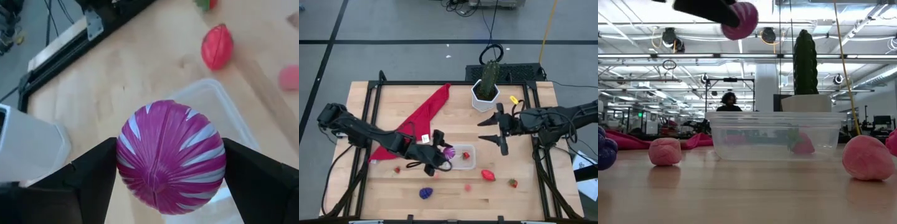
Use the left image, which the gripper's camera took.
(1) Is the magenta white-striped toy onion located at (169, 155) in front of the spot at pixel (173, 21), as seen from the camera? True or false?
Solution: True.
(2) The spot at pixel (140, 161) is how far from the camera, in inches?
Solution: The depth is 3.4 in.
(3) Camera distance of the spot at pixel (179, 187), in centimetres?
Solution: Close to 8.3 cm.
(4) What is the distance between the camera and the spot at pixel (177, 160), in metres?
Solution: I'd say 0.082 m.
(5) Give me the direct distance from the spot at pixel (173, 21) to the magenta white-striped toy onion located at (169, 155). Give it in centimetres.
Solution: Straight line: 40.6 cm.
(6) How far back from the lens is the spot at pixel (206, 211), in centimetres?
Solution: Estimated at 25.0 cm.
